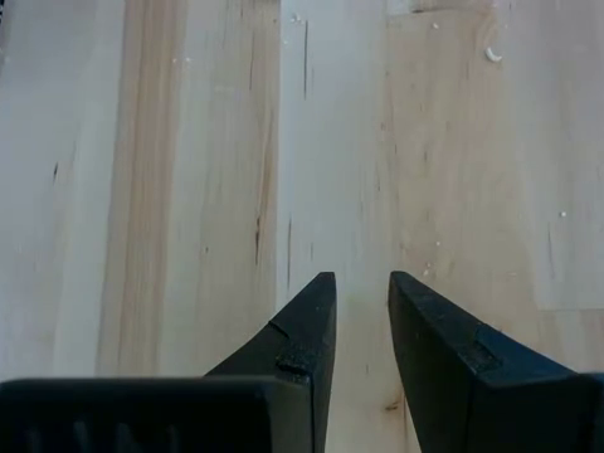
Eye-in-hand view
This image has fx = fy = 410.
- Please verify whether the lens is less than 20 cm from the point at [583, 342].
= yep
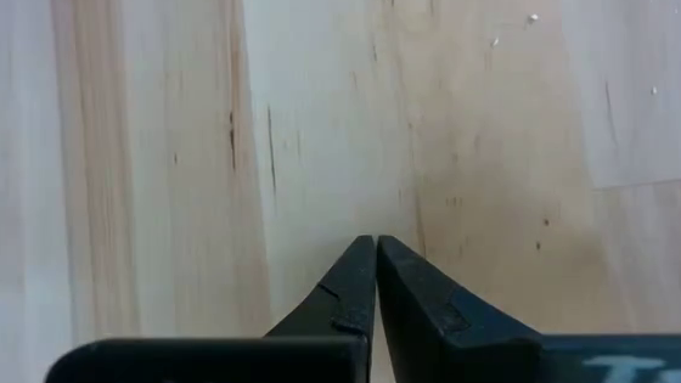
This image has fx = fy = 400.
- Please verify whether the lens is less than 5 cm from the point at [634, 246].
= nope
